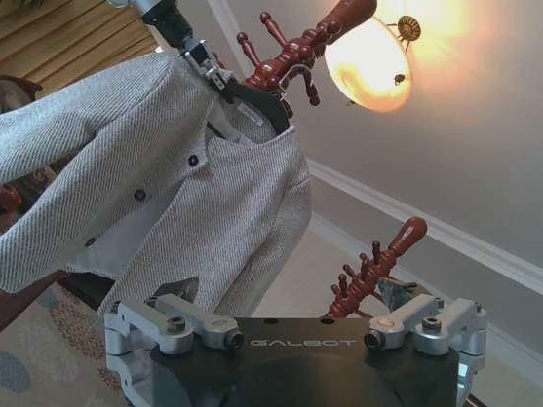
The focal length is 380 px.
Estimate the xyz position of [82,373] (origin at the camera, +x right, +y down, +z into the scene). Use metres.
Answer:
(-1.197, 1.078, 2.412)

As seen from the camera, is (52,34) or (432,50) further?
(52,34)

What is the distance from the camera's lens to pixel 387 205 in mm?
3482

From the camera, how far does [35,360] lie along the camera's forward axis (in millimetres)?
2088

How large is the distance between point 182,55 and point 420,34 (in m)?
1.818

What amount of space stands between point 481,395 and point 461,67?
2.650 meters

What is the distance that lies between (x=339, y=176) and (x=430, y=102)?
1735mm

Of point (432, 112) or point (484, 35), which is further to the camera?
point (432, 112)

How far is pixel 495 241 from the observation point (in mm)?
2738

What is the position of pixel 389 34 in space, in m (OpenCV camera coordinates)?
(0.520, -0.746, 1.662)

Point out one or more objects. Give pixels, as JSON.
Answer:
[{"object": "hanger", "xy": [261, 107]}]

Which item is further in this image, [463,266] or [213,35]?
[213,35]

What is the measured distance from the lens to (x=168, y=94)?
55.8cm

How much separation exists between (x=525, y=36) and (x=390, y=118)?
1099 mm

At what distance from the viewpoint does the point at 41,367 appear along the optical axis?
6.845 feet

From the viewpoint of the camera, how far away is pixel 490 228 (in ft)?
8.758

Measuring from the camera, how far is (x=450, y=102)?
7.136ft

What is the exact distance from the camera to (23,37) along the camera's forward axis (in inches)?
157.68
